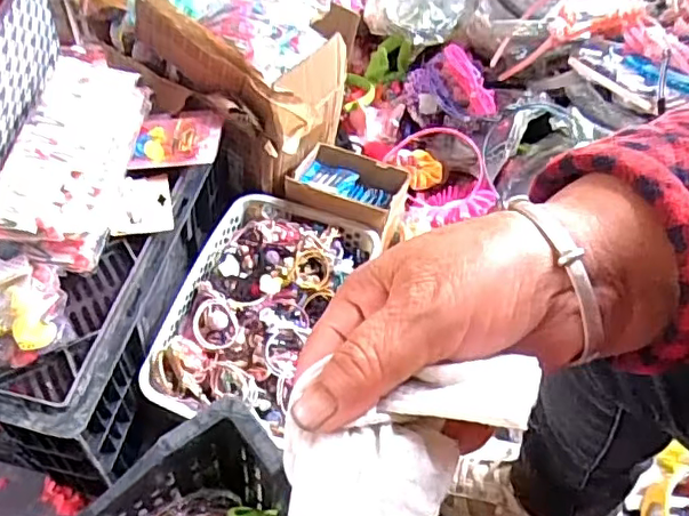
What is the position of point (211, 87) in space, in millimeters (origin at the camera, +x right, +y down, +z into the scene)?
(-154, -198, 742)

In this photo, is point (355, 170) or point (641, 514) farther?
point (355, 170)

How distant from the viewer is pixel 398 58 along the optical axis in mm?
1080

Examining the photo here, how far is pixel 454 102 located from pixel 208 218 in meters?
0.449

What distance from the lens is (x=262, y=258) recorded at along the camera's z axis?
29.71 inches

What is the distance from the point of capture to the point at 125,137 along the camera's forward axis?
0.650 metres

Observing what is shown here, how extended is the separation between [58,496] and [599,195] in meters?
0.638

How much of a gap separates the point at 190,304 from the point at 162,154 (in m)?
0.170

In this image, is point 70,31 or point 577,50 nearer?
point 577,50

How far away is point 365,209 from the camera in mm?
774

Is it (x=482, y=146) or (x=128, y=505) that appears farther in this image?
(x=482, y=146)

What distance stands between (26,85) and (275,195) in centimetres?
30.6

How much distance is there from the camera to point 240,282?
29.12 inches

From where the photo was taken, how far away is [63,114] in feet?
2.050

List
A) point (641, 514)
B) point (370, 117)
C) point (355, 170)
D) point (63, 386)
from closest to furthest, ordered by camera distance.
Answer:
1. point (63, 386)
2. point (641, 514)
3. point (355, 170)
4. point (370, 117)

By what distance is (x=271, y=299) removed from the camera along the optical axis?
0.705 m

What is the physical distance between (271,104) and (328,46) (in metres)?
0.108

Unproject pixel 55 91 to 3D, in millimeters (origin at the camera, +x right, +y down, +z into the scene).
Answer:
(-294, -169, 645)

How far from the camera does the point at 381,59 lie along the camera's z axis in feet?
3.390

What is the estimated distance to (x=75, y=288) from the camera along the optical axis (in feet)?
2.002

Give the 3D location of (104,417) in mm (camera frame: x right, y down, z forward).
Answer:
(-220, 146, 582)

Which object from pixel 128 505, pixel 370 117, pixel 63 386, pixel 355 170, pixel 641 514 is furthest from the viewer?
pixel 370 117

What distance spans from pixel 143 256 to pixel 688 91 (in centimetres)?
72.9
